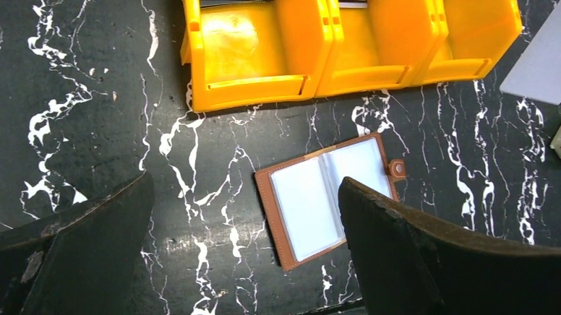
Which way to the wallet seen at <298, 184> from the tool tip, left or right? Should be right.
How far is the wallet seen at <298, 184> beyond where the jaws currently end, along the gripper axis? Roughly 90 mm.
